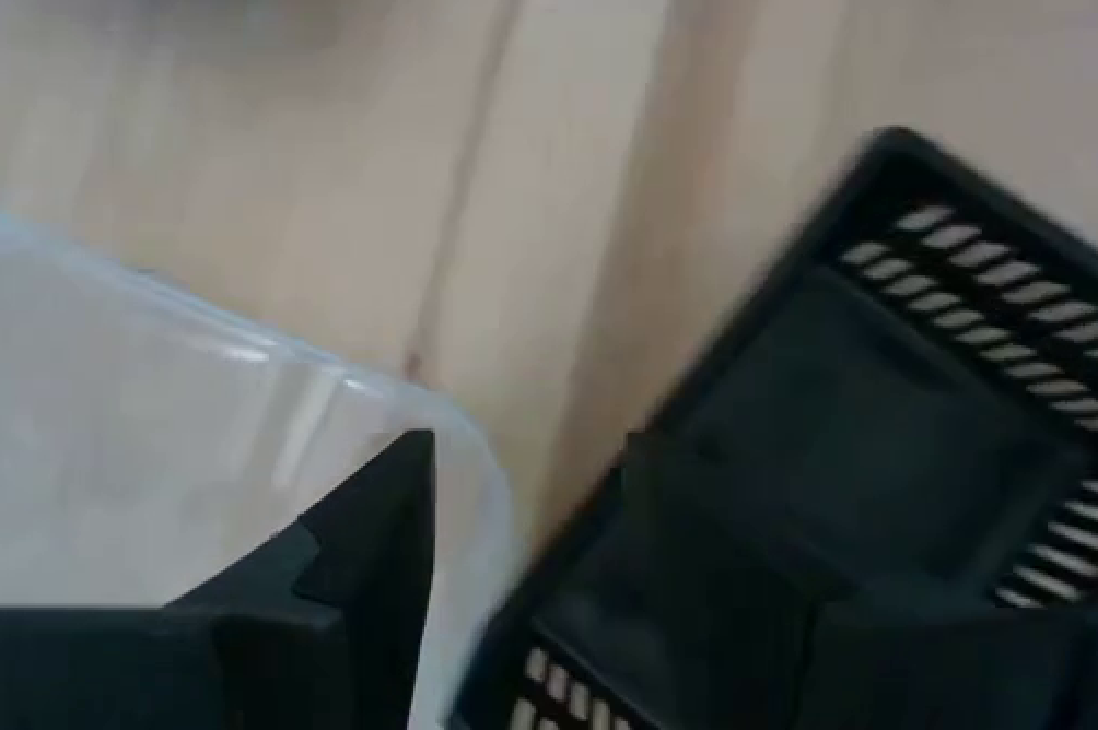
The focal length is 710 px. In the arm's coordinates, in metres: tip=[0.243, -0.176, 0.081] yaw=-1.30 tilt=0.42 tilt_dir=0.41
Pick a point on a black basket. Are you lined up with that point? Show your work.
Black basket: pixel (891, 446)
Going straight down, the gripper lands at: (515, 431)
Error right in the picture ≈ 0.103 m
Error up in the picture ≈ -0.005 m
Picture right, in the arm's axes = (cos(yaw), sin(yaw)) = (cos(-1.30), sin(-1.30)) = (0.267, -0.964)
Picture up, in the arm's axes = (-sin(yaw), cos(yaw)) = (0.964, 0.267)
Move = error right × picture right + error up × picture up = 0.103 × (0.267, -0.964) + (-0.005) × (0.964, 0.267) = (0.023, -0.101) m
Target = tip + move = (0.243, -0.176) + (0.023, -0.101) = (0.266, -0.277) m
Length of the move = √(0.023² + (-0.101)²) = 0.104 m
Lined up (within 0.02 m)? 0.104 ≥ 0.02, so no
